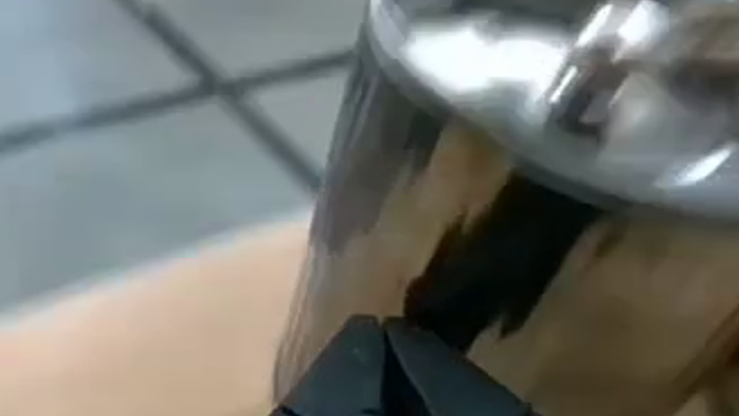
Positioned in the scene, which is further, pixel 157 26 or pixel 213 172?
pixel 157 26

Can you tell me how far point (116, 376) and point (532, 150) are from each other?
0.340ft

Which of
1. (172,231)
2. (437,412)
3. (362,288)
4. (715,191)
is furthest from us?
(172,231)

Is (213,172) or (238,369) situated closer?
(238,369)

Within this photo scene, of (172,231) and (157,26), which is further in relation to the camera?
(157,26)

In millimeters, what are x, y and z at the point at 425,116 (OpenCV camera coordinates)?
(8, -13, 103)

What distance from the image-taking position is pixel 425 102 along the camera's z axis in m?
0.103

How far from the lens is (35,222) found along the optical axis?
1553mm

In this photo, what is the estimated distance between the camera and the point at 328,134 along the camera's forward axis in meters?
2.043

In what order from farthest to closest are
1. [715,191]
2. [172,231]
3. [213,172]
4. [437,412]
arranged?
[213,172], [172,231], [715,191], [437,412]

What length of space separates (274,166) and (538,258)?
5.930 ft

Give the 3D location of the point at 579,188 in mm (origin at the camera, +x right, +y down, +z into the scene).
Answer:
(27, -2, 97)

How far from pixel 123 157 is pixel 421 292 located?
1789mm

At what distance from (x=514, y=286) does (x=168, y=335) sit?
0.294 feet

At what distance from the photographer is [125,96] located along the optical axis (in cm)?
198.2

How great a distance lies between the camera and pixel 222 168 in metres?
1.835

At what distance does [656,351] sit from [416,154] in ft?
0.160

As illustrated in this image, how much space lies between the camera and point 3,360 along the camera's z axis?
14.9 centimetres

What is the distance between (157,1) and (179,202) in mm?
1037

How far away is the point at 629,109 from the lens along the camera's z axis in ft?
0.364

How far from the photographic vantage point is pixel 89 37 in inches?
85.81

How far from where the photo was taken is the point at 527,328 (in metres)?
0.111

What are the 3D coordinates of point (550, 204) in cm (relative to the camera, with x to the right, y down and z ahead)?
(2.4, 0.0, 10.0)
